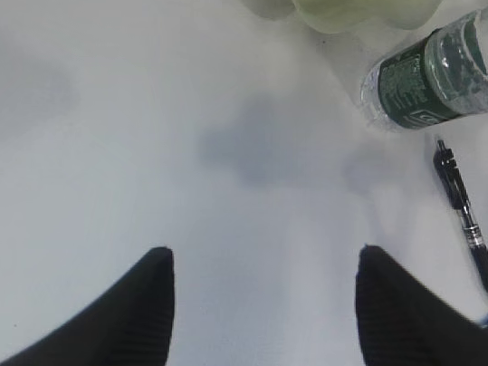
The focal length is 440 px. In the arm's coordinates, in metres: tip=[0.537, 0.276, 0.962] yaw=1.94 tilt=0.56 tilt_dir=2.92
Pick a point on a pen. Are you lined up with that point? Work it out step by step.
Pen: pixel (445, 167)
Spot straight below the gripper: (170, 234)
Error right in the picture ≈ 0.220 m
Error up in the picture ≈ 0.051 m
Picture right, in the arm's axes = (cos(yaw), sin(yaw)) = (cos(1.94), sin(1.94)) = (-0.361, 0.933)
Picture up, in the arm's axes = (-sin(yaw), cos(yaw)) = (-0.933, -0.361)
Move = error right × picture right + error up × picture up = 0.220 × (-0.361, 0.933) + 0.051 × (-0.933, -0.361) = (-0.127, 0.187) m
Target = tip + move = (0.537, 0.276) + (-0.127, 0.187) = (0.410, 0.463) m
Distance to move = √((-0.127)² + 0.187²) = 0.226 m
Lined up (within 0.02 m)? 0.226 ≥ 0.02, so no
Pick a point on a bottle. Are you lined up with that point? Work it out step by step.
Bottle: pixel (482, 63)
Spot straight below the gripper: (170, 234)
Error right in the picture ≈ 0.154 m
Error up in the picture ≈ 0.099 m
Picture right, in the arm's axes = (cos(yaw), sin(yaw)) = (cos(1.94), sin(1.94)) = (-0.361, 0.933)
Picture up, in the arm's axes = (-sin(yaw), cos(yaw)) = (-0.933, -0.361)
Move = error right × picture right + error up × picture up = 0.154 × (-0.361, 0.933) + 0.099 × (-0.933, -0.361) = (-0.148, 0.108) m
Target = tip + move = (0.537, 0.276) + (-0.148, 0.108) = (0.389, 0.384) m
Distance to move = √((-0.148)² + 0.108²) = 0.183 m
Lined up (within 0.02 m)? 0.183 ≥ 0.02, so no
